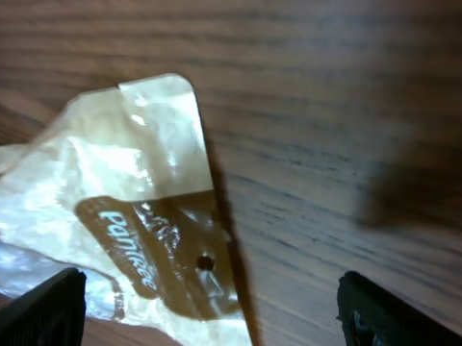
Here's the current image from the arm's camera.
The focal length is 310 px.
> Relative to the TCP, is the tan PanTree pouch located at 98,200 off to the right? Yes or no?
no
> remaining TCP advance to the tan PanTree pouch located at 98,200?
4.4 cm ahead.
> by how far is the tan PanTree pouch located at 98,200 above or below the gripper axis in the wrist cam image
Approximately 0.4 cm up.
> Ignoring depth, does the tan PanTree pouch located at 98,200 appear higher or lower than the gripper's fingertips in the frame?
In the frame, the tan PanTree pouch located at 98,200 appears higher than the gripper's fingertips.
